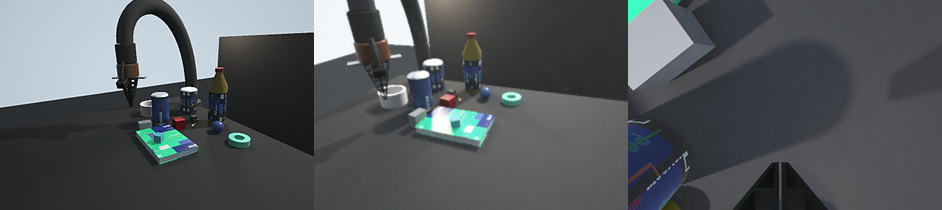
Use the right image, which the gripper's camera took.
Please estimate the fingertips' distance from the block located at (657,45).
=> The gap between the jaw tips and the block located at (657,45) is about 9.6 cm.
